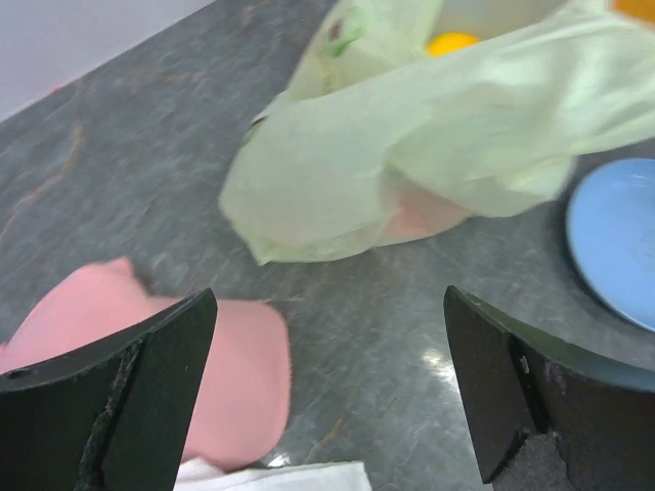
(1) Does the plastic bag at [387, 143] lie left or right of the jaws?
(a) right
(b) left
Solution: a
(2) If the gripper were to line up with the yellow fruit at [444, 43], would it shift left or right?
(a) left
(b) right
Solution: b
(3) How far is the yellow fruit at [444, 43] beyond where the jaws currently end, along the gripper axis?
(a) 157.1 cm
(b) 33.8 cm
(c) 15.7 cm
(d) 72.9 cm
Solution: b
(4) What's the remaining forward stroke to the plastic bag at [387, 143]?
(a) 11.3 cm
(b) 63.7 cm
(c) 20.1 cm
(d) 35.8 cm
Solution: a
